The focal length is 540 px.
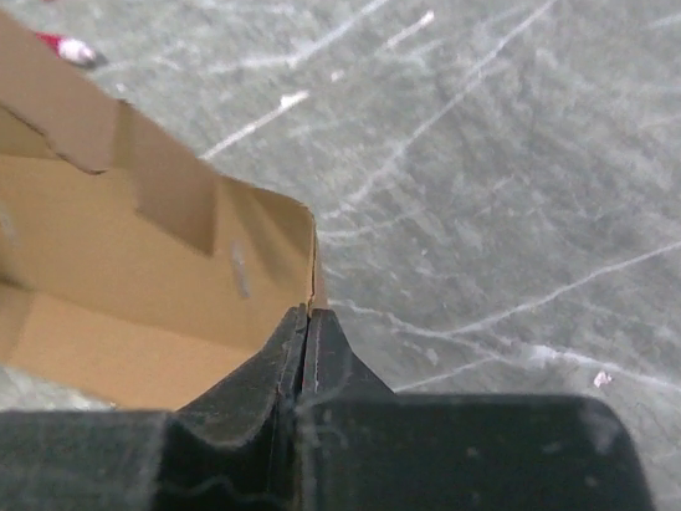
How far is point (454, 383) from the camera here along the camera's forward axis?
0.29 meters

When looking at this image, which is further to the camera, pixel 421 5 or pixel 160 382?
pixel 421 5

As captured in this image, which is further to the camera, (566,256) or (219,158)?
(219,158)

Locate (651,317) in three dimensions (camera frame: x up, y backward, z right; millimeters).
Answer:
(-33, -287, 166)

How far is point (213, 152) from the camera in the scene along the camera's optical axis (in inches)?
14.58

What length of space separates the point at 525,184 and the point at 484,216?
34mm

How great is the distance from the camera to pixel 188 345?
1.019 feet

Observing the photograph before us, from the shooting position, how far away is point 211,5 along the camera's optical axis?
0.43 metres

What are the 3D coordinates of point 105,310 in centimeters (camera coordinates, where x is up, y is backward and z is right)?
(-3.3, -31.9, -14.0)

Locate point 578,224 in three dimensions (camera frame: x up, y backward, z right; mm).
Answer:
(18, -314, 138)

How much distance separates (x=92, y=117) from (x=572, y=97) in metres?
0.30

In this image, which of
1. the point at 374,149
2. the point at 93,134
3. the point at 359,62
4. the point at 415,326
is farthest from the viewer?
the point at 359,62

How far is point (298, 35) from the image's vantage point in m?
0.41

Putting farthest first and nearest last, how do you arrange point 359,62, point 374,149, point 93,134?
point 359,62
point 374,149
point 93,134

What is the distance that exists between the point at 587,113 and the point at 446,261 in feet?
0.45

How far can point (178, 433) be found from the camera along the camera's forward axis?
36mm

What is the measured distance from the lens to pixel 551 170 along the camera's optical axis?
1.086ft

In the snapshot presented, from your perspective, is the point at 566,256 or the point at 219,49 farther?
the point at 219,49

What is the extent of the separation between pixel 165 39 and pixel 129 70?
0.04 metres

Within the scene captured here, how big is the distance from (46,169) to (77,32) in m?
0.25

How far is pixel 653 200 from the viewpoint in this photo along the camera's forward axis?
31.5 centimetres

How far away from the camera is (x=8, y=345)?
0.32 metres

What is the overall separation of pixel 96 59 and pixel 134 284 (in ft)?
0.75
